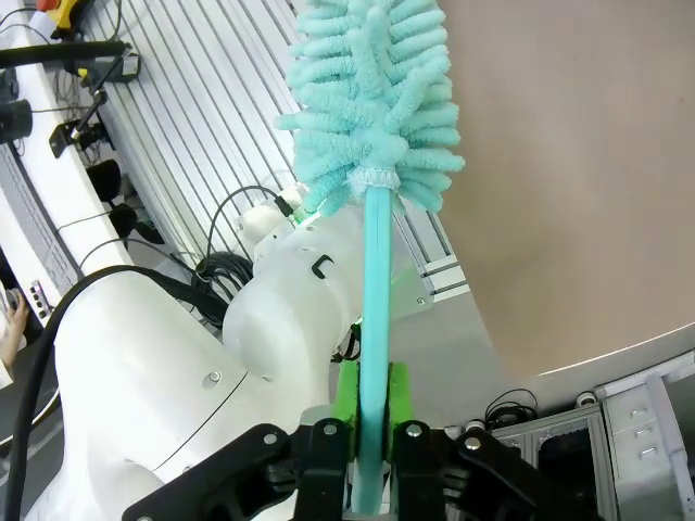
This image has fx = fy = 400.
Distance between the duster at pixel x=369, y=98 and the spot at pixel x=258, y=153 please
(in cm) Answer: Around 45.7 centimeters
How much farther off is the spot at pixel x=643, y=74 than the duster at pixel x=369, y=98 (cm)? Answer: Around 8.8 centimeters
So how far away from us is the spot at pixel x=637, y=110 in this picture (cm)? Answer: Around 23.5 centimeters
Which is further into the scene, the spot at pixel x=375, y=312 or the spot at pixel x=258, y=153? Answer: The spot at pixel x=258, y=153
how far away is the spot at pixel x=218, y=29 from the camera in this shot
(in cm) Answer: Around 48.1 centimeters
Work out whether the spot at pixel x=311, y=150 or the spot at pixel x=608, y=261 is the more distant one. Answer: The spot at pixel x=608, y=261
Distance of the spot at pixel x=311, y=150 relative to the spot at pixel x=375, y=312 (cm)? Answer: Around 6.2 centimeters
